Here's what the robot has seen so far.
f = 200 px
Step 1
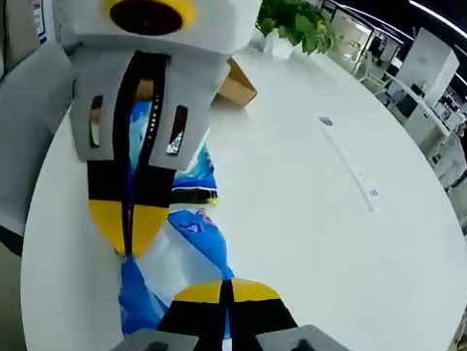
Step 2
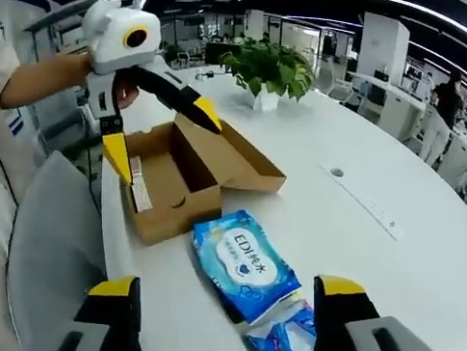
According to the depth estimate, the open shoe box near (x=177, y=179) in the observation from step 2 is 47.6 cm from the camera.
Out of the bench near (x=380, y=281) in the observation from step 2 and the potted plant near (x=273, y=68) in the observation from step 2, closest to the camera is the bench.
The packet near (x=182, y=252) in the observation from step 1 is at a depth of 13.4 cm.
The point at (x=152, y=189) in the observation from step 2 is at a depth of 44.9 cm.
